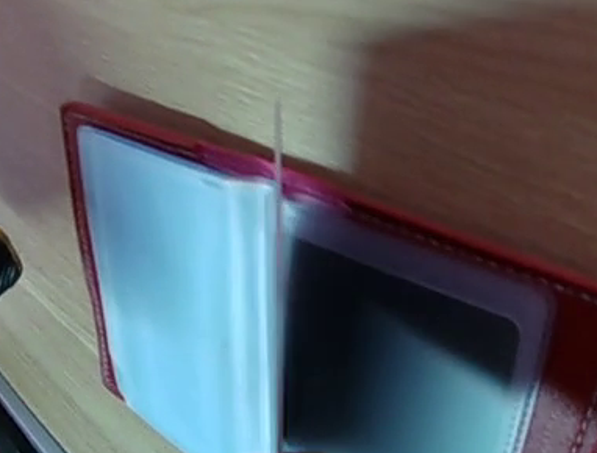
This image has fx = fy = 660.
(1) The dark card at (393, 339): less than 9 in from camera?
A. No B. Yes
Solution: B
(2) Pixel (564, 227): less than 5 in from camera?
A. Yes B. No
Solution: A
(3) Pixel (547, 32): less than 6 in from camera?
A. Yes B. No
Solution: A
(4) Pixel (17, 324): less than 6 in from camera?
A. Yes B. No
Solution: B
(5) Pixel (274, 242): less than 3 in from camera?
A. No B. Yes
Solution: A
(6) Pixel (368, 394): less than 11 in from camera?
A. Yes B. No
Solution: A
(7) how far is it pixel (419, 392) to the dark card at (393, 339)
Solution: 0.5 in
